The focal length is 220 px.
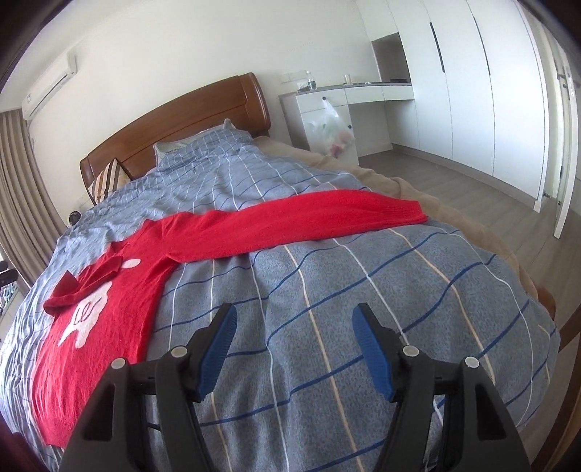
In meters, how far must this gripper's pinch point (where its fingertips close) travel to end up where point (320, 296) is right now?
0.036

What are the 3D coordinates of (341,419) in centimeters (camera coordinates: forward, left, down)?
(9.1, -2.5, 9.0)

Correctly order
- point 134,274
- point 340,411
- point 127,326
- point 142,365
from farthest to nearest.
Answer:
point 134,274
point 127,326
point 340,411
point 142,365

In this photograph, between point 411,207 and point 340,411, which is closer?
point 340,411

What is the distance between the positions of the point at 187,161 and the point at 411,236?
4.740 ft

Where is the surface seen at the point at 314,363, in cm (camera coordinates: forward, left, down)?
(12.3, -1.2, 6.9)

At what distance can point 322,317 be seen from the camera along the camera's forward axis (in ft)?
0.481

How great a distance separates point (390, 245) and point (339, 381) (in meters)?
0.116

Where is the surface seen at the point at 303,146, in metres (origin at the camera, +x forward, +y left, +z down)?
(1.678, -0.077, -0.828)

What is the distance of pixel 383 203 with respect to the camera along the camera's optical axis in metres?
0.241

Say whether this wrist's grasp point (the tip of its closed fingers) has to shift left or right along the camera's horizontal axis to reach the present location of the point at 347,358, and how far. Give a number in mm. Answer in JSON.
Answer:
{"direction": "right", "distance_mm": 30}

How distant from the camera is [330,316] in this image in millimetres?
146

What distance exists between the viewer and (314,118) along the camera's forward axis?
1429 millimetres

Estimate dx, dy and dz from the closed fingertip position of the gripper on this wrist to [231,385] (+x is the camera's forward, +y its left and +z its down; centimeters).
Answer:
(0.3, 4.5, 6.0)

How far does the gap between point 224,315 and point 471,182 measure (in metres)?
1.969

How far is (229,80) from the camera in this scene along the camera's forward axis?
1.385 m

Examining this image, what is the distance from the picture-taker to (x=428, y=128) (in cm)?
156.5

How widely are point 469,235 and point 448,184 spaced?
1.532m

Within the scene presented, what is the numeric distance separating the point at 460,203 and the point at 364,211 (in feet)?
4.508

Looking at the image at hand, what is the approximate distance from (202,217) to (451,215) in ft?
1.313

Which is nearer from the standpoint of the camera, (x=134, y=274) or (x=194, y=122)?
(x=134, y=274)

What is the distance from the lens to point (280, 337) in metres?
0.150

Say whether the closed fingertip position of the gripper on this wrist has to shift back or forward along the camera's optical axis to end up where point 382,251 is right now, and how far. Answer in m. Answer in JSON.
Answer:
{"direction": "forward", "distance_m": 0.044}

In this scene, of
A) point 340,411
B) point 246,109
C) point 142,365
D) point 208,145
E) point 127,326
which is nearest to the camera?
point 142,365

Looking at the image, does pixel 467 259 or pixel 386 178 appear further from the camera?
pixel 386 178

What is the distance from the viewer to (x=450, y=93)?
3.652 feet

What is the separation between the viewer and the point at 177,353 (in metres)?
0.070
